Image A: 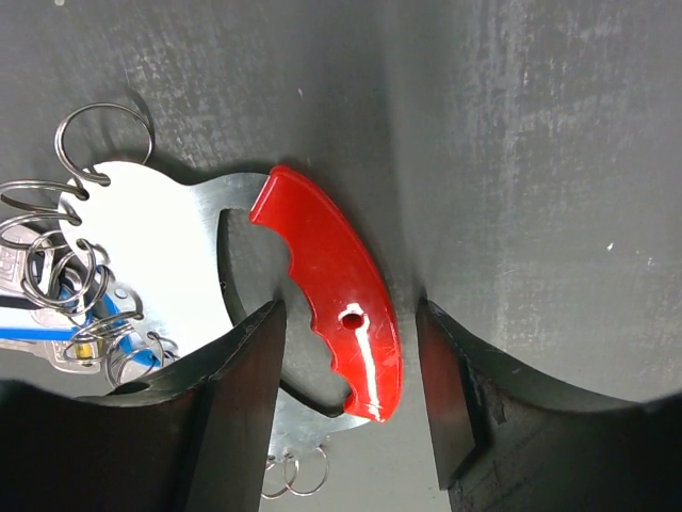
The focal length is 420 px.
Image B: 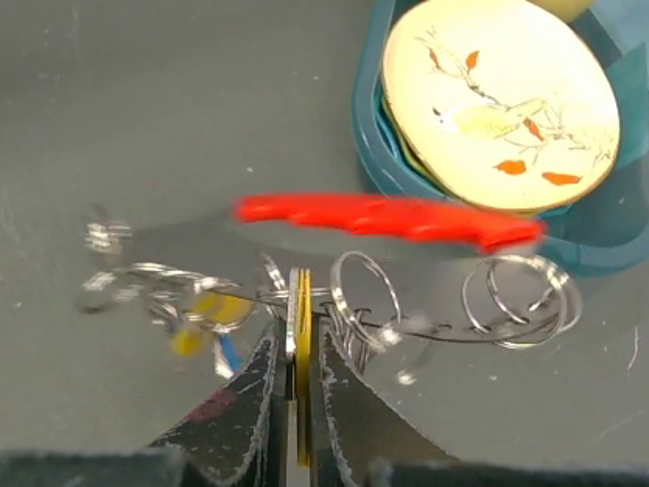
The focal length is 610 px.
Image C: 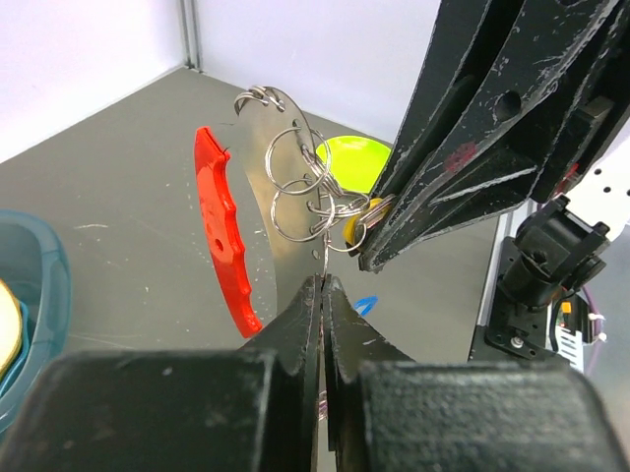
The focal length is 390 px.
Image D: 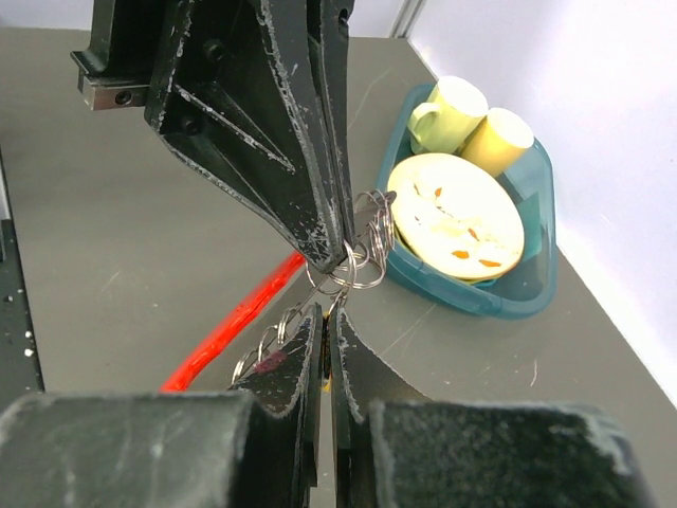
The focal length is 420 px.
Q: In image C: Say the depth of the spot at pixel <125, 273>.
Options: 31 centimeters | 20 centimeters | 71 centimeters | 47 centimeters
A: 47 centimeters
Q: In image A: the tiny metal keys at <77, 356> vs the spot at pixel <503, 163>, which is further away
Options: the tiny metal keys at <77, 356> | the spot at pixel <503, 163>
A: the tiny metal keys at <77, 356>
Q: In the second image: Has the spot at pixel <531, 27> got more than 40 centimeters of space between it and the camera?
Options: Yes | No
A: Yes
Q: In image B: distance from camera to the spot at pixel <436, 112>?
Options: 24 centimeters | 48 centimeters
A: 48 centimeters
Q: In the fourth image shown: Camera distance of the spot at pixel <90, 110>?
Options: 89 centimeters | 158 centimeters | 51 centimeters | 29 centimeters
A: 51 centimeters
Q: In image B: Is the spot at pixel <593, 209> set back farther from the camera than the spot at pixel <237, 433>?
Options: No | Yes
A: Yes
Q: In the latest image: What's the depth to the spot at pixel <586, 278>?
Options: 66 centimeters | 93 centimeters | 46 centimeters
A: 66 centimeters
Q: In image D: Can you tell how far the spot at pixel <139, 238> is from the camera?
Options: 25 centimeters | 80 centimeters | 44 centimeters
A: 44 centimeters
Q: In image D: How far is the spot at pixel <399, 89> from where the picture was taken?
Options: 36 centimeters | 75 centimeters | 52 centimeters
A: 75 centimeters
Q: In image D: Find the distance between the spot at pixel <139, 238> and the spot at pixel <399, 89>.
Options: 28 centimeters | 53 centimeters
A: 53 centimeters
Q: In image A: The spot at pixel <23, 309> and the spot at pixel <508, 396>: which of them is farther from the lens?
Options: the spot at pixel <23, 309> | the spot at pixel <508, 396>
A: the spot at pixel <23, 309>
